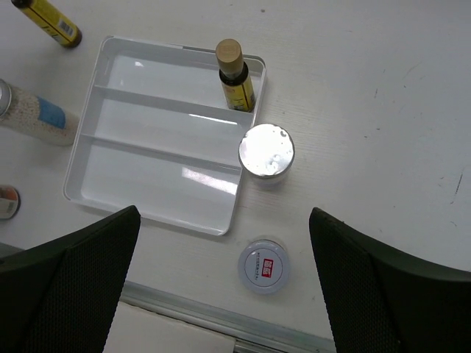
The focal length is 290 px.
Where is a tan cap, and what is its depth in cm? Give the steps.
Position in the image: (228, 49)
Edges: (226, 39), (232, 74)
Span in the image = sqrt((232 - 226)**2 + (74 - 39)**2) = 36 px
Real span ~ 3.7 cm
Depth = focal length * real span / span in the image = 290 * 3.7 / 36 = 29.8 cm
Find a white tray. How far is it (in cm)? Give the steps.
Position in the image: (159, 135)
Edges: (145, 217), (184, 47)
Span in the image = sqrt((184 - 145)**2 + (217 - 47)**2) = 174 px
Real span ~ 27.2 cm
Depth = focal length * real span / span in the image = 290 * 27.2 / 174 = 45.3 cm
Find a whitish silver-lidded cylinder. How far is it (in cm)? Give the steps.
Position in the image: (267, 146)
Edges: (248, 131), (286, 173)
Span in the image = sqrt((286 - 248)**2 + (173 - 131)**2) = 57 px
Real span ~ 6.0 cm
Depth = focal length * real span / span in the image = 290 * 6.0 / 57 = 30.5 cm
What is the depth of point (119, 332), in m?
0.44
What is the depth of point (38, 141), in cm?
50.5
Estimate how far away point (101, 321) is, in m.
0.11
